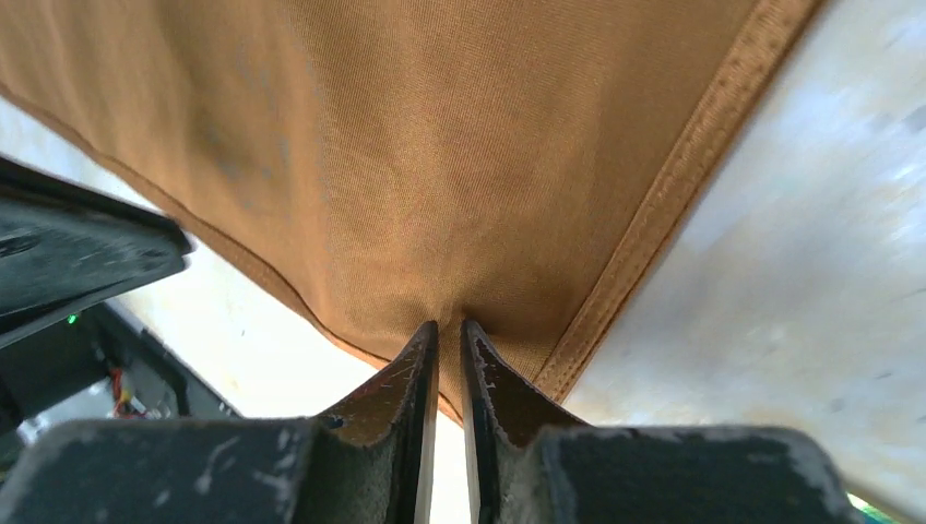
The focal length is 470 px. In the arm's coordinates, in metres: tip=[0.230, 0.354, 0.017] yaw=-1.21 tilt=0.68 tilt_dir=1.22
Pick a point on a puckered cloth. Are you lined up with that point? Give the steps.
Puckered cloth: at (449, 316)
Spot straight below the gripper: (453, 328)
Offset right in the picture ~ -0.001 m
Offset up in the picture ~ 0.004 m
Picture right, in the arm's axes = (cos(yaw), sin(yaw)) = (cos(-1.21), sin(-1.21)) = (0.353, -0.936)
Picture up, in the arm's axes = (-sin(yaw), cos(yaw)) = (0.936, 0.353)
Move = offset right * picture right + offset up * picture up = -0.001 * (0.353, -0.936) + 0.004 * (0.936, 0.353) = (0.003, 0.002) m
Goal = tip + move = (0.230, 0.354) + (0.003, 0.002) = (0.233, 0.356) m
Length of the move = sqrt(0.003**2 + 0.002**2) = 0.004 m
Lined up (within 0.02 m)? 0.004 < 0.02, so yes
